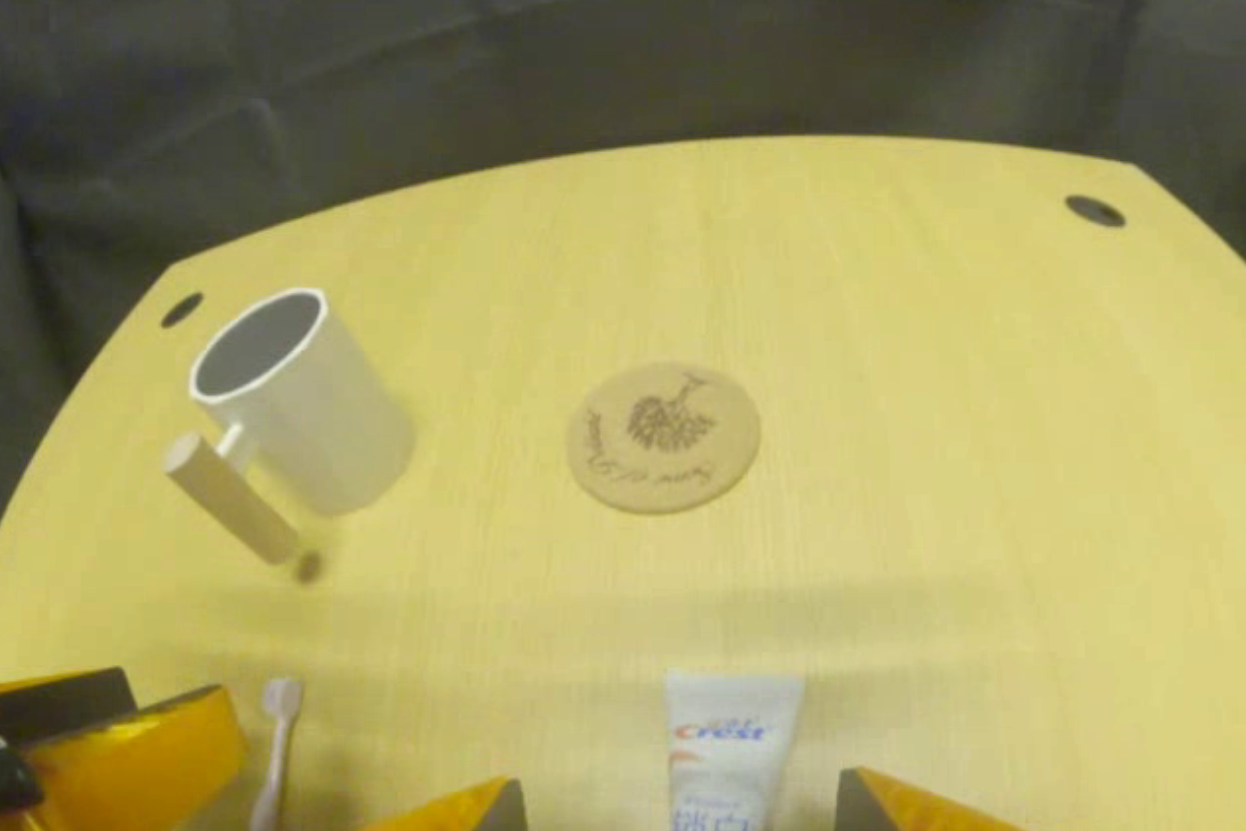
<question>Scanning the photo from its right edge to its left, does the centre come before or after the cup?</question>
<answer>Before</answer>
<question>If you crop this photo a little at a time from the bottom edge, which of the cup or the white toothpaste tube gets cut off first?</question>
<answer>The white toothpaste tube</answer>
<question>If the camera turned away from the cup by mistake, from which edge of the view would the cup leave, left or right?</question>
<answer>Left</answer>
